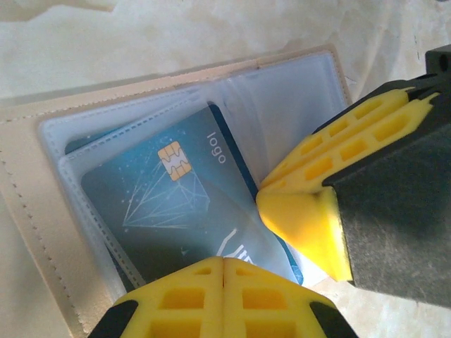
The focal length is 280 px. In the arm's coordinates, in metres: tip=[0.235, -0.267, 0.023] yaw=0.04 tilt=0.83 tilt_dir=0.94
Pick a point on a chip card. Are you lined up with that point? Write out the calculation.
Chip card: pixel (170, 204)
Spot straight below the gripper: (205, 267)
Gap right in the image ~ -0.017 m
Gap up in the image ~ 0.023 m
Image right, in the arm's axes = (cos(yaw), sin(yaw)) = (cos(0.04), sin(0.04)) = (0.999, 0.040)
Image up, in the arm's axes = (-sin(yaw), cos(yaw)) = (-0.040, 0.999)
Move = gap right * image right + gap up * image up = -0.017 * (0.999, 0.040) + 0.023 * (-0.040, 0.999) = (-0.018, 0.022) m
Goal = tip + move = (0.235, -0.267) + (-0.018, 0.022) = (0.217, -0.245) m
Length of the move = sqrt((-0.018)**2 + 0.022**2) = 0.028 m
Lined up (within 0.02 m)? 0.028 >= 0.02, so no
